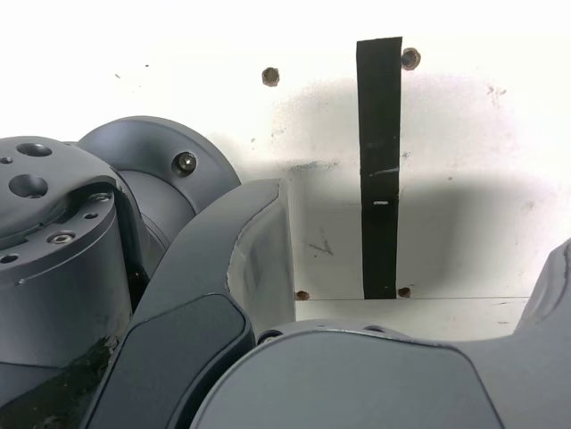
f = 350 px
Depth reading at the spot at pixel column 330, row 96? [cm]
17 centimetres
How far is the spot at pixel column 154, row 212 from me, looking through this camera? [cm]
16 centimetres
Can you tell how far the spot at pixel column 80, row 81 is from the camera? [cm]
18 centimetres
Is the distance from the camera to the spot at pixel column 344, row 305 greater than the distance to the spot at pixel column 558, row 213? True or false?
true
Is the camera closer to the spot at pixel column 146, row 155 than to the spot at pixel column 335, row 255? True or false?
true
